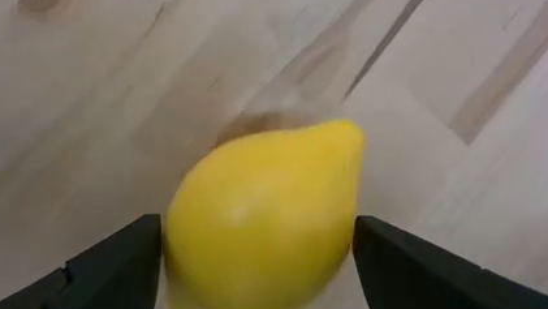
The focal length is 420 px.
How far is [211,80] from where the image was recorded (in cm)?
12.0

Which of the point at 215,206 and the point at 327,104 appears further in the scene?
the point at 327,104

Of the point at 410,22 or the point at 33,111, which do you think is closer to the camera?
the point at 33,111

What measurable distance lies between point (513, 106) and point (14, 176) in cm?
15.6

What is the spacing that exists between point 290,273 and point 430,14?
0.09m

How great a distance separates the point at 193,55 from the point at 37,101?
44 millimetres

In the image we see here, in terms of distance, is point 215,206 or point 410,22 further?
point 410,22

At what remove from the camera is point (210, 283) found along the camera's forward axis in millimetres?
98

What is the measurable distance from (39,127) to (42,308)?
0.07 metres

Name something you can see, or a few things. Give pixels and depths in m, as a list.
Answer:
- yellow lemon (264, 214): 0.097 m

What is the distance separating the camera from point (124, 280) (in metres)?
0.07

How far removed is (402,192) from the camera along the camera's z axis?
142 millimetres

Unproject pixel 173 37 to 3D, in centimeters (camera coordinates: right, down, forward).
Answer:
(-2.8, -3.3, 11.5)

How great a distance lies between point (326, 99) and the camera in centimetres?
13.0

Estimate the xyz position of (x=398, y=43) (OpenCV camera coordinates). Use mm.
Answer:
(37, -33, 133)

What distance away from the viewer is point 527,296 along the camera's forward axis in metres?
0.07

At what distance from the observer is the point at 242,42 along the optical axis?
4.74 inches

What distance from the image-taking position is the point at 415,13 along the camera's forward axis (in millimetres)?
133
